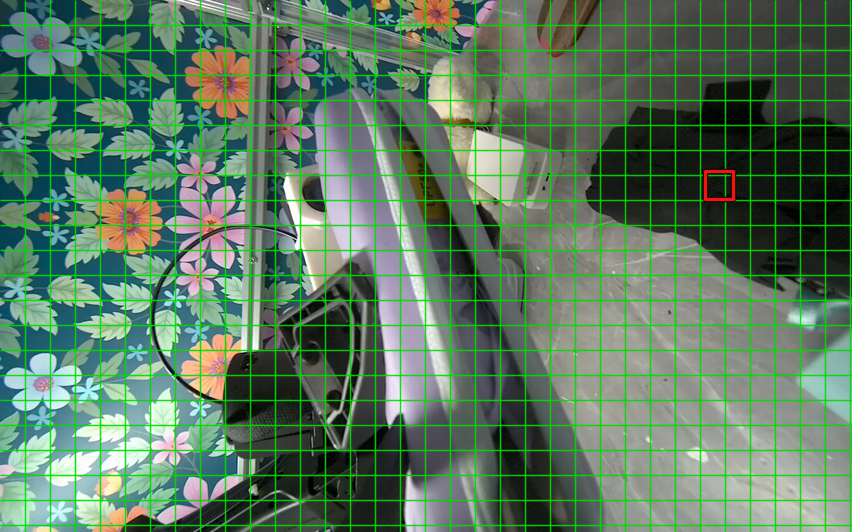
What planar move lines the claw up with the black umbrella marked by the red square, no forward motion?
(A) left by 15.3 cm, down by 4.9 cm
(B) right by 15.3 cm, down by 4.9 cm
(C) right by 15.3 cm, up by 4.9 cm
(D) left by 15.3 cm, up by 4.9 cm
C
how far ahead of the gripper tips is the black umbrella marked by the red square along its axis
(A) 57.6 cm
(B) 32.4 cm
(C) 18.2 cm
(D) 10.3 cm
D
